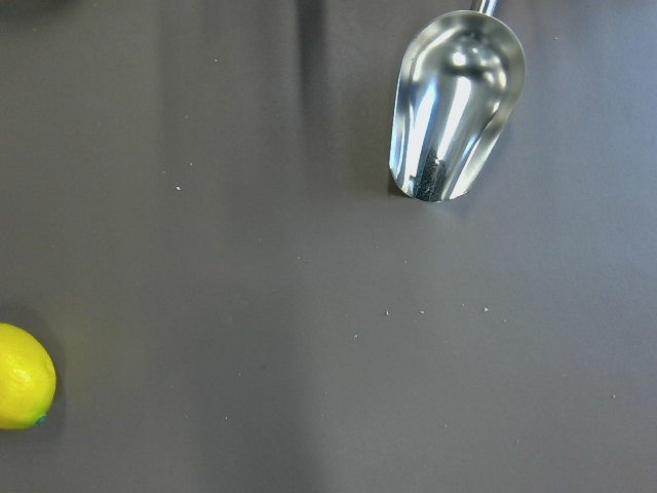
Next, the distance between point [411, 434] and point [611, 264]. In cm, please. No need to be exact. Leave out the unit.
22
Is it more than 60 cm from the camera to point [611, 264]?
No.
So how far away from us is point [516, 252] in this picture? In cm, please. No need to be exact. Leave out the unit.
40
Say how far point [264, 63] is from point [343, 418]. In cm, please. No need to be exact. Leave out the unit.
31
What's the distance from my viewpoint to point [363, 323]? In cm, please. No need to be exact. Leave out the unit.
39
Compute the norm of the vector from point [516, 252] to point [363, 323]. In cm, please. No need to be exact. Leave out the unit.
14
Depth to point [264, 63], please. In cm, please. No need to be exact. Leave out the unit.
42
